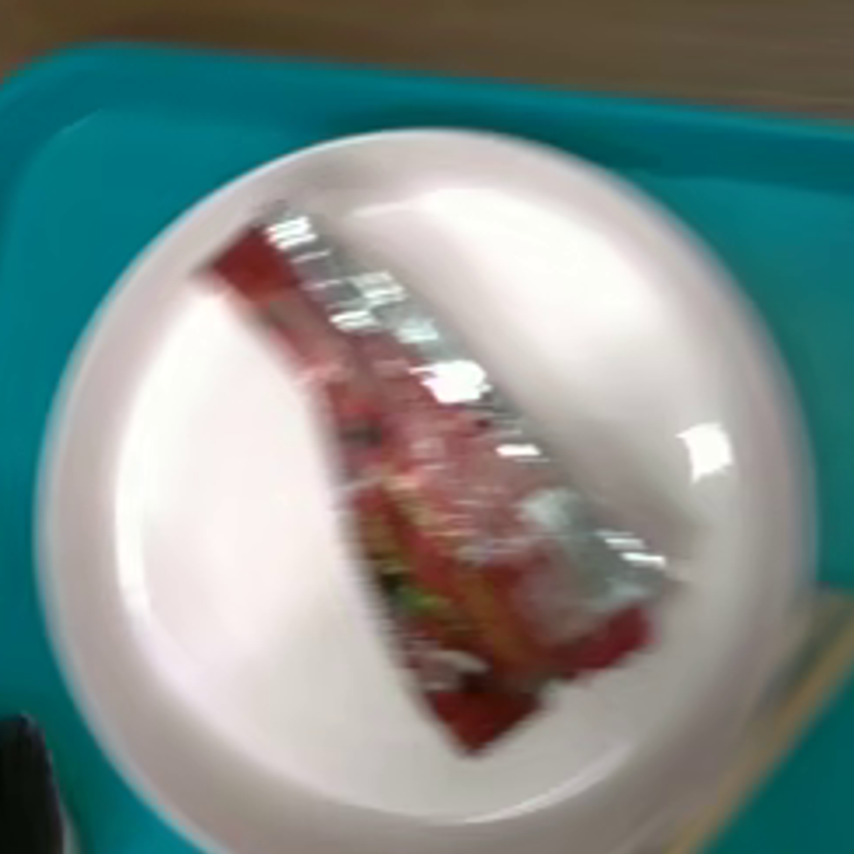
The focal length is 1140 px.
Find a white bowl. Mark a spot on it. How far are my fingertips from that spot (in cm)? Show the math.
Where the fingertips would meet: at (481, 783), depth ≈ 9.5 cm
White bowl: at (271, 740), depth ≈ 29.0 cm
Ahead = object depth - fingertip depth = 29.0 - 9.5 = 19.5 cm
Right of the fingertips ≈ -5.4 cm
Down from the fingertips ≈ 6.1 cm
Straight-line distance = √(ahead² + right² + down²) = √(19.5² + (-5.4)² + 6.1²) = 21.1 cm
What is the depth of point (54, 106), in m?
0.313
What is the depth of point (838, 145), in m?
0.269
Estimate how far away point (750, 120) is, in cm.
27.3
